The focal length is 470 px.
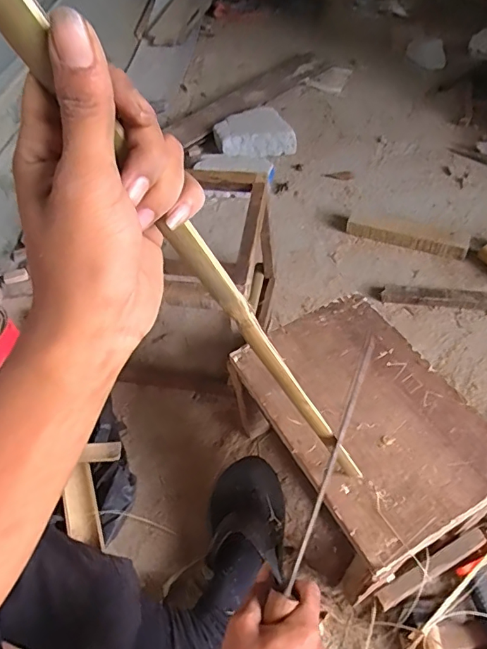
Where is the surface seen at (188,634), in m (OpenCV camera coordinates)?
(-0.065, 0.369, 0.560)

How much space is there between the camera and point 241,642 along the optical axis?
1.210 feet

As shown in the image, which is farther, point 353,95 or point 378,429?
point 353,95

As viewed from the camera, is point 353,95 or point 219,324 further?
point 353,95

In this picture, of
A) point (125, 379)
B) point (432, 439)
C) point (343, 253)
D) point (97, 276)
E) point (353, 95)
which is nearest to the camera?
point (97, 276)

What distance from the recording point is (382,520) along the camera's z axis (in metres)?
0.509

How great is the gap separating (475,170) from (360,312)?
81.6 cm

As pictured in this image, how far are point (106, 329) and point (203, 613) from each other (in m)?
0.515

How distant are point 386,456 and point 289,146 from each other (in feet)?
3.418

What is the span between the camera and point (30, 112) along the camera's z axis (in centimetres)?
19.2

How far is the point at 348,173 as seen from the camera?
1.294 metres

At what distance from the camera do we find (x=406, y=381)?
61.4 cm

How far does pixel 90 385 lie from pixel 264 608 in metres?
0.289

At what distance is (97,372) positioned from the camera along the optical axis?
22.0cm

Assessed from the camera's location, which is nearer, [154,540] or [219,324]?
[154,540]

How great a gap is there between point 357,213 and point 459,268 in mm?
269

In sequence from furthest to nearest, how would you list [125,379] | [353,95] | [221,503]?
1. [353,95]
2. [125,379]
3. [221,503]

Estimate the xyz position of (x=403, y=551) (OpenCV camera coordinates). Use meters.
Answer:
(0.166, 0.234, 0.487)

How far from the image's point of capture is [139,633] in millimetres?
550

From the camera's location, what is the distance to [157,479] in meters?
0.780

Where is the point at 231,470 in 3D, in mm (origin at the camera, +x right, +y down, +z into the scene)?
(-18, 222, 715)

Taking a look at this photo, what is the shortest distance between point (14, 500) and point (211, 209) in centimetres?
109.4

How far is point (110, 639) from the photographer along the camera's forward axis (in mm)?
541
